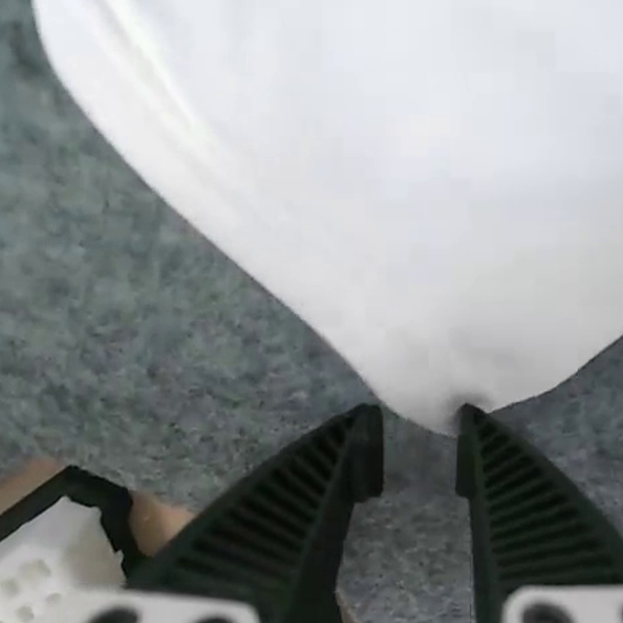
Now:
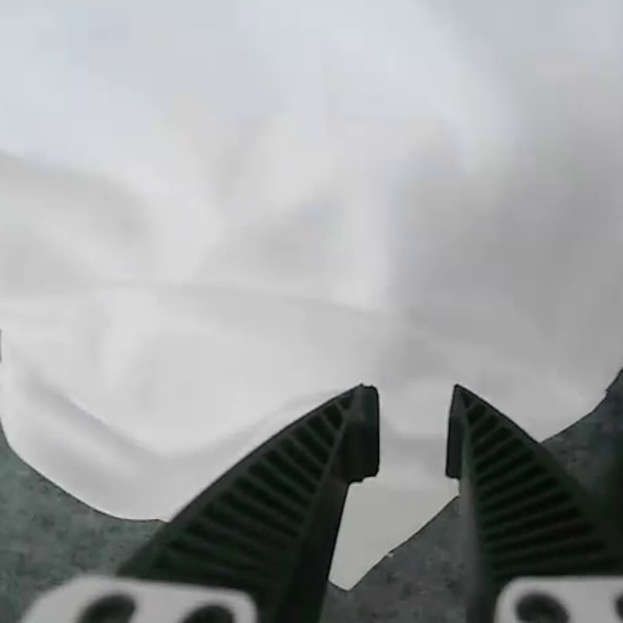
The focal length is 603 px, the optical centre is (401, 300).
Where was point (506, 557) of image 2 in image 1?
on the gripper
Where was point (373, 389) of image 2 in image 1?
on the gripper
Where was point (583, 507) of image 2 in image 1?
on the gripper
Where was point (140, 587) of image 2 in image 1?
on the gripper
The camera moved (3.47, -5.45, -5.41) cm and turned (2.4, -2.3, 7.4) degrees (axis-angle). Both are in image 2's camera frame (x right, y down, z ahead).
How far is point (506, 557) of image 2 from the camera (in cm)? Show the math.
In image 1: it moves with the camera, so can't triangulate
Estimated depth: about 8.3 cm
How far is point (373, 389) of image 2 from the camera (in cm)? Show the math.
In image 1: it moves with the camera, so can't triangulate
Estimated depth: about 12.2 cm
